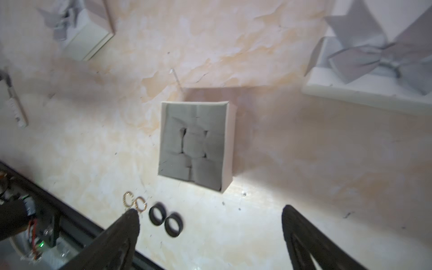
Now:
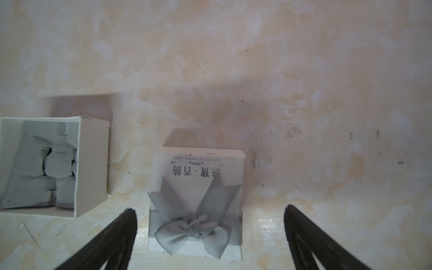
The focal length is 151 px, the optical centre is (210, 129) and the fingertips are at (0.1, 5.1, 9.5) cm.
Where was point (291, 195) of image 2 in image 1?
out of view
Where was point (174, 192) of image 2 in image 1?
[368, 13]
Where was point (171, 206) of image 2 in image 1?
[359, 30]
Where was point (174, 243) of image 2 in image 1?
[358, 68]
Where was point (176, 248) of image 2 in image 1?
[358, 75]
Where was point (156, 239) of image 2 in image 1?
[328, 66]
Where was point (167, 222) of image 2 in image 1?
[348, 48]
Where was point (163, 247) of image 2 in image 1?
[336, 73]
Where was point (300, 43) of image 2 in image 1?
out of view
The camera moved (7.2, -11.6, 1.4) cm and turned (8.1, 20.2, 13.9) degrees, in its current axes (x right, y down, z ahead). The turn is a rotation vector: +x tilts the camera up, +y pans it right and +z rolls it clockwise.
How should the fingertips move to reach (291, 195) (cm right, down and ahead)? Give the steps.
In image 1: out of view, so can't triangulate
Estimated depth ≈ 13.7 cm
Right of the camera ≈ 7.4 cm
Down from the camera ≈ 5.6 cm
Offset = (right, down, depth) - fingertips = (7.4, 5.6, 13.7) - (0.1, 5.1, 9.5) = (7.3, 0.5, 4.2) cm
Between the fingers? no
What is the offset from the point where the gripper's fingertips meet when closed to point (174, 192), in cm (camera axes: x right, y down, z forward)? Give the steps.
In image 1: (368, 13)
Lens distortion: small, but non-square pixels can throw off triangulation
Estimated depth ≈ 11.9 cm
Right of the camera ≈ -2.9 cm
Down from the camera ≈ 4.6 cm
Offset = (right, down, depth) - fingertips = (-2.9, 4.6, 11.9) - (0.1, 5.1, 9.5) = (-3.0, -0.5, 2.4) cm
Between the fingers? no
